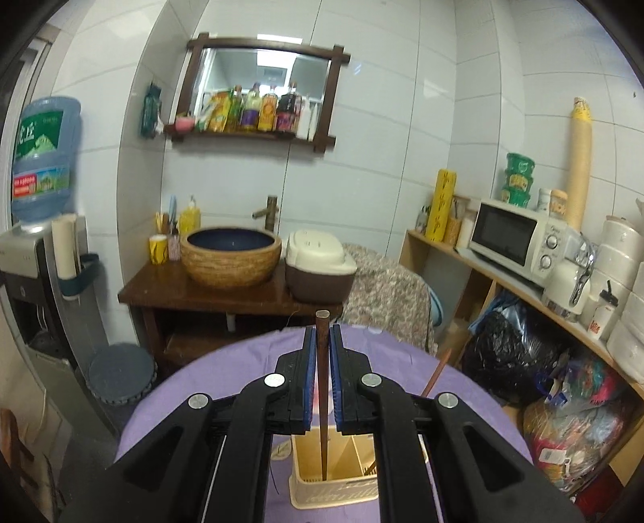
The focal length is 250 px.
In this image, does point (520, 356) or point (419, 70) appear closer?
point (520, 356)

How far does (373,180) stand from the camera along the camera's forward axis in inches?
45.71

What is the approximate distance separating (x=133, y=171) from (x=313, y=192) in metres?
0.792

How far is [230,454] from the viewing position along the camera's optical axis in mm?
44

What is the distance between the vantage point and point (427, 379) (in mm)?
503

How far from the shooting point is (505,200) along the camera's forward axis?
2.659 feet

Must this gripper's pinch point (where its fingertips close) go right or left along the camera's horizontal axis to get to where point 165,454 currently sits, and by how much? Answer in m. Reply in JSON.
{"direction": "left", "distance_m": 0.045}

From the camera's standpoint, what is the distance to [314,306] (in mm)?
793

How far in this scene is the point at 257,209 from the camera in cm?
108.6

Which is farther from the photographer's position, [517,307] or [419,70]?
[419,70]

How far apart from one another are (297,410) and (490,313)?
2.914 ft

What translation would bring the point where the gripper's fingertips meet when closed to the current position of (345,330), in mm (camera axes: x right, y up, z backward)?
(59, -126, -508)

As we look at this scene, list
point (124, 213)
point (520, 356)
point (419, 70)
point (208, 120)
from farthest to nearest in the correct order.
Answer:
point (419, 70)
point (208, 120)
point (124, 213)
point (520, 356)

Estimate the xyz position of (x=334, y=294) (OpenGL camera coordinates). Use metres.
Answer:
(0.036, -0.077, -0.786)

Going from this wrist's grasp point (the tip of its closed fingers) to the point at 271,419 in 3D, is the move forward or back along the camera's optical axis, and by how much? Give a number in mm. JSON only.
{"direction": "back", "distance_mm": 68}

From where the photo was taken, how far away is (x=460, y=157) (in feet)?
3.615

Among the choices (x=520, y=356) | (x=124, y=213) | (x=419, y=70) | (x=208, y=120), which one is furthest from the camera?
(x=419, y=70)

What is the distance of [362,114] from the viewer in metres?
1.014

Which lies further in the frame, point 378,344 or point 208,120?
point 208,120

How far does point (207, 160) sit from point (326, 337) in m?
1.105

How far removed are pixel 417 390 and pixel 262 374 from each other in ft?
1.110

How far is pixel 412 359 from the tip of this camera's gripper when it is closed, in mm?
532

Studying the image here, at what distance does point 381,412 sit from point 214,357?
512 millimetres

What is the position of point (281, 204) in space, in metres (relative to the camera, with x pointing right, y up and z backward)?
(-0.189, 0.301, -1.105)

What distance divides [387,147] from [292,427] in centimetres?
128.4

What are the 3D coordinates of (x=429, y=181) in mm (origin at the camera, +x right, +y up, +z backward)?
(598, 496, -1231)

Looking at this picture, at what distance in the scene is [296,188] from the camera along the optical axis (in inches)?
43.05
